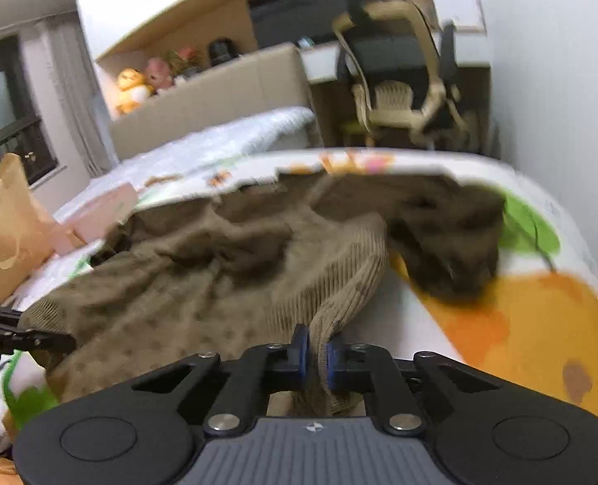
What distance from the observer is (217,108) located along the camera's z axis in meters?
1.55

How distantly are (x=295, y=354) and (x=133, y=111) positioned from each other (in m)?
2.20

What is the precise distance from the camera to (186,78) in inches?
68.62

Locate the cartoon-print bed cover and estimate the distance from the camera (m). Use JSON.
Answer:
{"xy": [537, 322], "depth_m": 0.165}

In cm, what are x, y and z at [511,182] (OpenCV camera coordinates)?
(29.6, -9.0, 35.4)

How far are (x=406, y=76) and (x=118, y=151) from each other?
6.495ft

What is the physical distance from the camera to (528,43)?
62.0cm

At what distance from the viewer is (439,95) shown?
94.9cm

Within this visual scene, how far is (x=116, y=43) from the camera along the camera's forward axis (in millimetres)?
1548

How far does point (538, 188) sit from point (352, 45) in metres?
1.16

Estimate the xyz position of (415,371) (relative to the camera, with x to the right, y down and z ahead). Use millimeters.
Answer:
(33, 37, 79)

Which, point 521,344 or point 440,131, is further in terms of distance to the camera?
point 440,131

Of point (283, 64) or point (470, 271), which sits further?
point (283, 64)

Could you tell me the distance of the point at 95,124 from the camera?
2.35 meters

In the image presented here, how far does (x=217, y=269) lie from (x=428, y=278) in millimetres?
169

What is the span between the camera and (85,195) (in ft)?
4.37

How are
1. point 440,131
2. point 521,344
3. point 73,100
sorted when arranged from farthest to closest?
1. point 73,100
2. point 440,131
3. point 521,344

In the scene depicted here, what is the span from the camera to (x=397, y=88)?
1.10 meters
